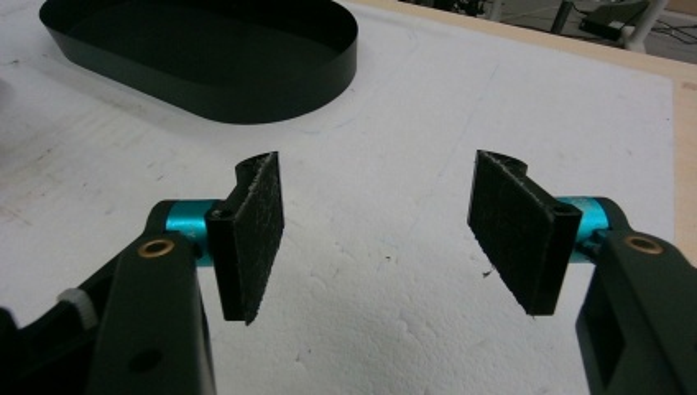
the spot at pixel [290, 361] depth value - 6 inches
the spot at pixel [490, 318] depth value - 6 inches
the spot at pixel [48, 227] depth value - 8 inches
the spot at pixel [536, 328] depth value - 6 inches
